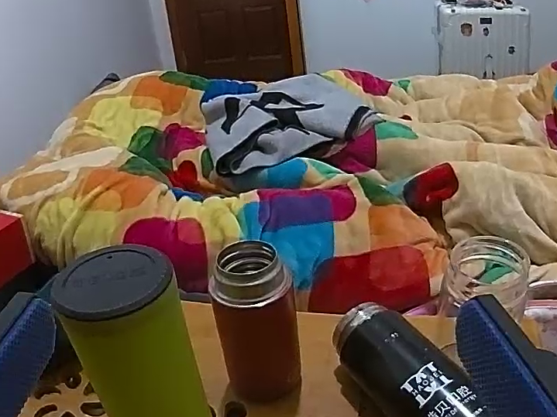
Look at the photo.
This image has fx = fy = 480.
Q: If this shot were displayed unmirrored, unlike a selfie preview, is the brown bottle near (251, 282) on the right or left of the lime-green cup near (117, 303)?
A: right
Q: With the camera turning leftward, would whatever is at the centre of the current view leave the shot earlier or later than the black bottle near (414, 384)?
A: later
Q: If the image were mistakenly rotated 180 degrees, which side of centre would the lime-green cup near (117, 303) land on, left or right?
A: right
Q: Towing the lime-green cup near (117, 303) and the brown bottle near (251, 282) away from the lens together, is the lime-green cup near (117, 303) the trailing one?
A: yes
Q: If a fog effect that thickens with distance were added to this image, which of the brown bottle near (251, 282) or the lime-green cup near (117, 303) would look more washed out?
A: the brown bottle
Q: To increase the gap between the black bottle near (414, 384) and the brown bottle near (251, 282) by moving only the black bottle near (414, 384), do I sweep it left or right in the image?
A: right
